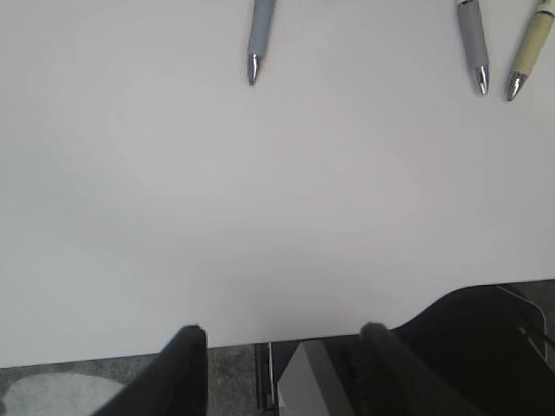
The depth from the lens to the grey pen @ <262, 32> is 29.3 centimetres.
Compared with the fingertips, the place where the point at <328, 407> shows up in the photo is lower.
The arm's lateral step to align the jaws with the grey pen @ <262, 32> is 1.0 centimetres to the left.
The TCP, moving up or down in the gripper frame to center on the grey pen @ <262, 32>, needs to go 7.4 centimetres up.
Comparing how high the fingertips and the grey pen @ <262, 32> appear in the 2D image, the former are lower.
